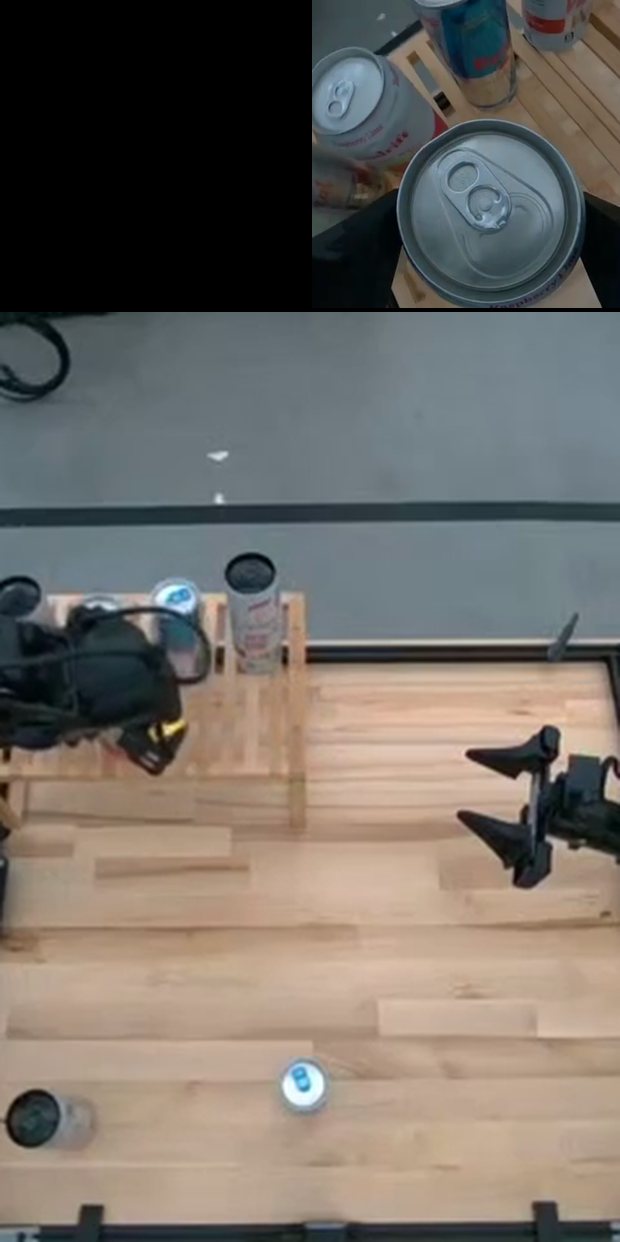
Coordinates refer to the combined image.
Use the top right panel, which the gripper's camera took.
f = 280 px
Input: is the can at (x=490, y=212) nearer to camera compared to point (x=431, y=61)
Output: yep
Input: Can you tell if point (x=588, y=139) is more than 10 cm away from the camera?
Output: yep
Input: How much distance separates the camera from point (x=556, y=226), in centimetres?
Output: approx. 7.8 cm
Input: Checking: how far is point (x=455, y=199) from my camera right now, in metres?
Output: approx. 0.079 m
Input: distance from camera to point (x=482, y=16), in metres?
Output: approx. 0.147 m
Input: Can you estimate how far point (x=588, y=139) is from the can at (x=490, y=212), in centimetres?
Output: approx. 18.4 cm
